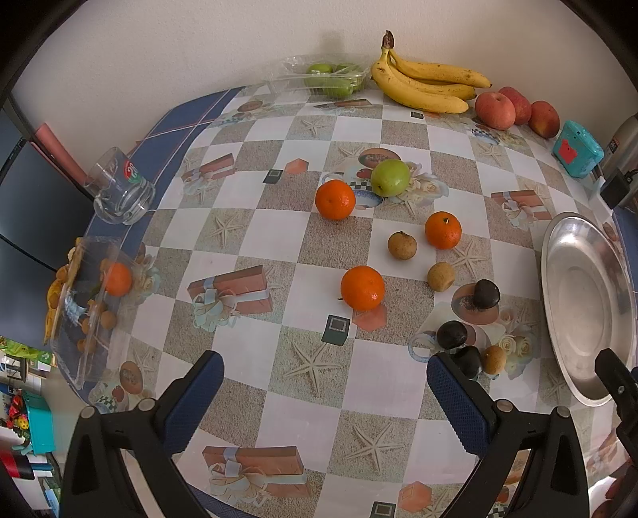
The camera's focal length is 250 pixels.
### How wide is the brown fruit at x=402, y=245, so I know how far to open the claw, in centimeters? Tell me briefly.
Somewhere near 2.7 centimetres.

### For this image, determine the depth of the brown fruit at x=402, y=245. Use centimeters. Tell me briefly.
Looks like 20.7 centimetres.

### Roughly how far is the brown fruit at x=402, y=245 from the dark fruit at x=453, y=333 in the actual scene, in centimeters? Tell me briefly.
Looks like 8.8 centimetres.

